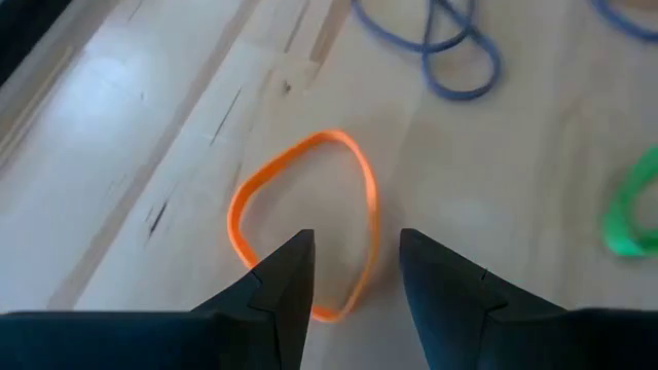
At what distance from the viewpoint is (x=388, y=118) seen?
13.1cm

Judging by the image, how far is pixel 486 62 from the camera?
0.443 feet

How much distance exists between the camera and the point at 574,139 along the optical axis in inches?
4.76

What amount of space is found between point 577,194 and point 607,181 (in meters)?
0.01

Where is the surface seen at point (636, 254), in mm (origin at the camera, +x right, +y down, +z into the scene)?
(96, 21, 104)

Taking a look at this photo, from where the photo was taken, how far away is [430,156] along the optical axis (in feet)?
0.41

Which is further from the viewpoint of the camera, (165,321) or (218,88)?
(218,88)

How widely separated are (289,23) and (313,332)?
0.13 metres

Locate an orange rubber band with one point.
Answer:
(372, 206)

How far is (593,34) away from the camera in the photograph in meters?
0.14

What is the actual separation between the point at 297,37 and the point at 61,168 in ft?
0.38

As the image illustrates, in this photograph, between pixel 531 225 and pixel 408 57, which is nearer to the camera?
pixel 531 225

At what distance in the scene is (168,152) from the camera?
0.14 m

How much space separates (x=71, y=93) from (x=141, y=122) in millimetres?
42

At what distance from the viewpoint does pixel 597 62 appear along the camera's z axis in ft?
0.43

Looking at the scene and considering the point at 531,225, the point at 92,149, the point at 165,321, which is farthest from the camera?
the point at 92,149

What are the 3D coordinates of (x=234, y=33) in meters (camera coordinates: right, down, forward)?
(-0.044, -0.071, 0.153)

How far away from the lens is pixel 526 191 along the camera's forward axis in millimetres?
116
